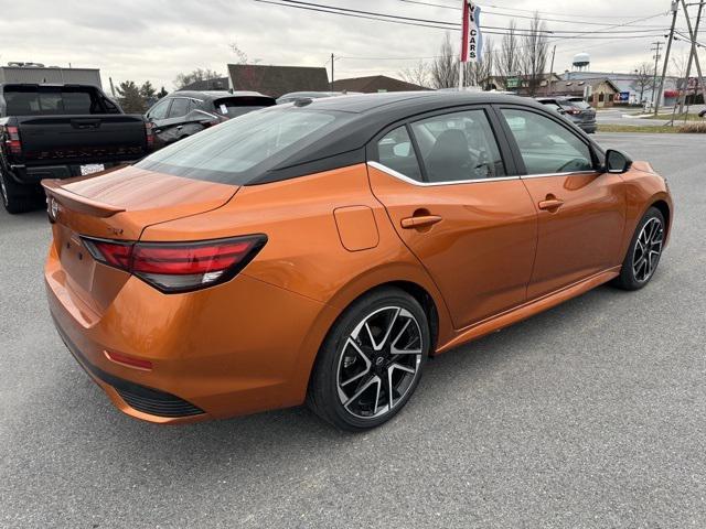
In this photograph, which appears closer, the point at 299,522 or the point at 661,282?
the point at 299,522

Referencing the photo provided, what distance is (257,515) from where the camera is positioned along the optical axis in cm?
212

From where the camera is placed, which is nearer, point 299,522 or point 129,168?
point 299,522

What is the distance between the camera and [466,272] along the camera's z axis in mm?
2805

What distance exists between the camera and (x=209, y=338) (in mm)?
2004

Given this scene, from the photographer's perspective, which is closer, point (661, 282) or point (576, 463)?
point (576, 463)

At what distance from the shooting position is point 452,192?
2.76 m

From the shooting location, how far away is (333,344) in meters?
2.32

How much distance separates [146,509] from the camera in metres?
2.14

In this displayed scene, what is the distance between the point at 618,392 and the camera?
2.92 metres

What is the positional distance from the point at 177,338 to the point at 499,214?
1802 mm

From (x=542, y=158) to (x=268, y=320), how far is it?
2170mm

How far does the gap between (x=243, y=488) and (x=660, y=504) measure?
1681 millimetres

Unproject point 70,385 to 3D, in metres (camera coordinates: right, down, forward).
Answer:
(-1.61, 0.69, 3.06)

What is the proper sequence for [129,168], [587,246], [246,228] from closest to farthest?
[246,228] < [129,168] < [587,246]

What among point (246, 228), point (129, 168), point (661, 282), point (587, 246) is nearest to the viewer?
point (246, 228)

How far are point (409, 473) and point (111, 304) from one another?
1.42 meters

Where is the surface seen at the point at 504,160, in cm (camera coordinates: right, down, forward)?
(87, -60, 310)

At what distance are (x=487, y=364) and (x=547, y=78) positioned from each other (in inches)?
2554

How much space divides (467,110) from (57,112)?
752 cm

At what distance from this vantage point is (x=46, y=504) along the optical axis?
7.13 feet

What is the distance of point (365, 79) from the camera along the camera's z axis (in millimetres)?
62625

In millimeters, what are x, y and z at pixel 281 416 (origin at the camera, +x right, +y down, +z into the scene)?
(-365, 778, 2768)
